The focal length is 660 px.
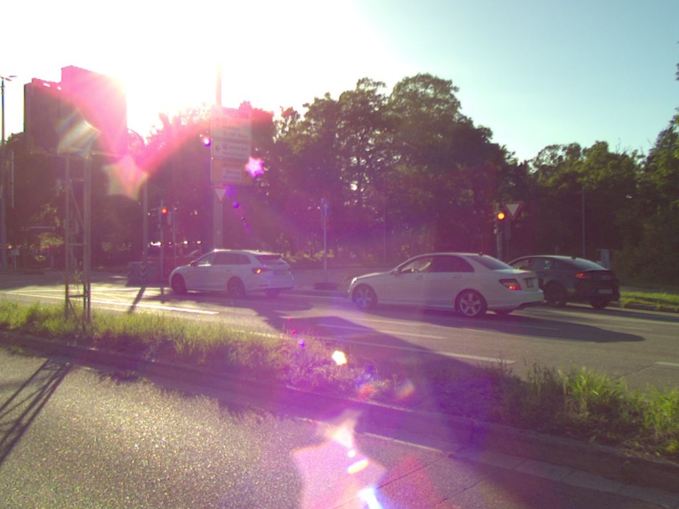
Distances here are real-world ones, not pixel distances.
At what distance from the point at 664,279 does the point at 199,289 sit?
724 inches

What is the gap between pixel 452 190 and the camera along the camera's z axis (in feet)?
256

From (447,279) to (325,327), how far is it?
12.7 feet

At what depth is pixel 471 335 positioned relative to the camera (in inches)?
450

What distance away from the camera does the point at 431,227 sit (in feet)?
253

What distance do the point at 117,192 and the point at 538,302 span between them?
2096 inches

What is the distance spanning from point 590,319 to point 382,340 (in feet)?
22.5

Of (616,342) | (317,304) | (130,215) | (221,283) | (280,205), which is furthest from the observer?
(280,205)

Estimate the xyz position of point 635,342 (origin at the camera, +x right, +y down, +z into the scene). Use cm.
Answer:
(466, 136, 1132)

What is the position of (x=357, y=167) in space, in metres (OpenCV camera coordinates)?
(1.65, -8.63, 67.84)

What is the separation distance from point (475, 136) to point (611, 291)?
63.7m

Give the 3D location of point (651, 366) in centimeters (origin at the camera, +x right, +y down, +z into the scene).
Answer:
(375, 132, 867)

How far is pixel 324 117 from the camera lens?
2777 inches

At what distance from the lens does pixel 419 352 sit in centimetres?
929

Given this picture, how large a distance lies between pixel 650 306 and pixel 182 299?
44.0 ft

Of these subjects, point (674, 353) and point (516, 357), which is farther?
point (674, 353)

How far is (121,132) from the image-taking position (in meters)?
9.71

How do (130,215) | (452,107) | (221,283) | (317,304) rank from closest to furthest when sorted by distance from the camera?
(317,304) → (221,283) → (130,215) → (452,107)

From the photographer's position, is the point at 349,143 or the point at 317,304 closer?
the point at 317,304

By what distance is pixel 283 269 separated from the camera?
1948cm

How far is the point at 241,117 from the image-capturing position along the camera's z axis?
2679 cm

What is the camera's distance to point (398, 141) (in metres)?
67.6

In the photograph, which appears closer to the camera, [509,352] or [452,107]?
[509,352]
